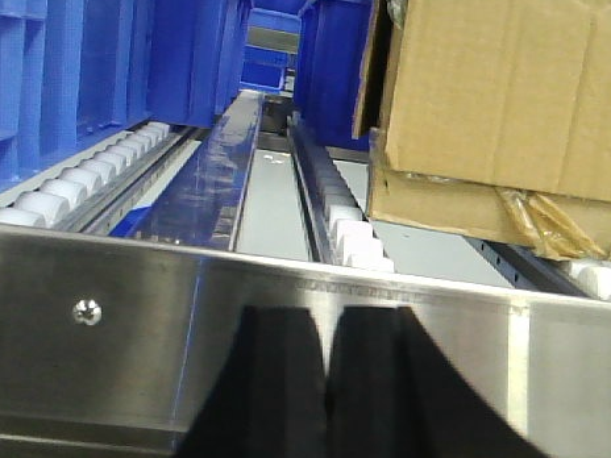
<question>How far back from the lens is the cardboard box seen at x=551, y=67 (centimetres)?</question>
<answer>~38.8 centimetres</answer>
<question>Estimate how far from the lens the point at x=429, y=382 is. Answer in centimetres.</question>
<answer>~8.9 centimetres</answer>
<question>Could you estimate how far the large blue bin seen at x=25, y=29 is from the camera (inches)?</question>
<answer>~12.4 inches</answer>
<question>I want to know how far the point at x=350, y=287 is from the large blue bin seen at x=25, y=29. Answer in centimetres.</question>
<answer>~20.7 centimetres</answer>
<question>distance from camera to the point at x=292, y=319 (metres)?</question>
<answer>~0.104 metres</answer>
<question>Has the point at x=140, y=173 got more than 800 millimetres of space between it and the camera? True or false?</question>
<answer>False</answer>
